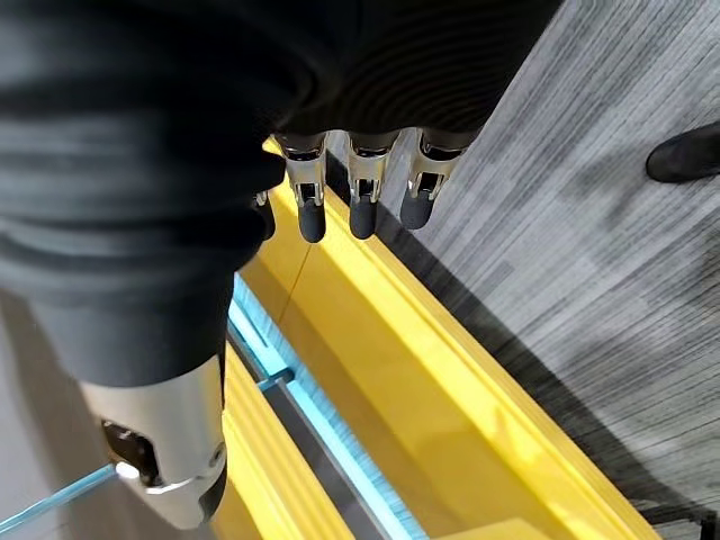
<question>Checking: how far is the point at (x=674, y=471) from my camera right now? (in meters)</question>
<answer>Approximately 0.575 meters</answer>
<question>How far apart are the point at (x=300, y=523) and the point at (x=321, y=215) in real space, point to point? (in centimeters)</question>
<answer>Approximately 27.8 centimeters</answer>
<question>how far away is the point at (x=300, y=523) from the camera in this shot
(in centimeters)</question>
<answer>Approximately 31.2 centimeters</answer>
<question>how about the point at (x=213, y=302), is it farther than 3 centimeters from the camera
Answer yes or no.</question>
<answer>Yes</answer>
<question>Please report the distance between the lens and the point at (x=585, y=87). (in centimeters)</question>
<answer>Approximately 49.5 centimeters</answer>
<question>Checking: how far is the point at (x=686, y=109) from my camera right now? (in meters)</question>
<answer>Approximately 0.441 meters</answer>
